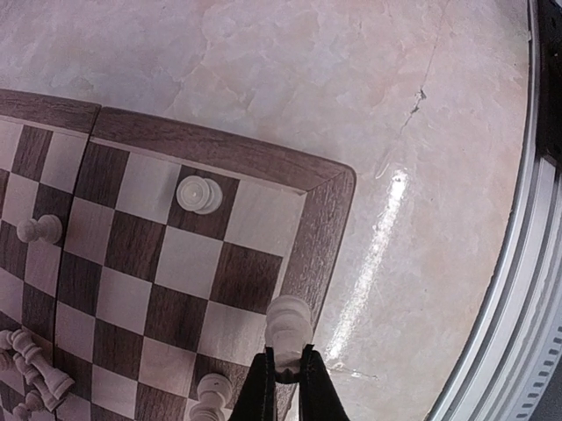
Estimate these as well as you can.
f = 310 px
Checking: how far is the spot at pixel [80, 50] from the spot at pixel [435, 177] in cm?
I'd say 25.9 cm.
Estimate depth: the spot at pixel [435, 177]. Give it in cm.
18.0 cm.
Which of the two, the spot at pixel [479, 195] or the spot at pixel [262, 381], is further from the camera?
the spot at pixel [479, 195]
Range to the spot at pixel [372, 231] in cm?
Close to 17.7 cm.
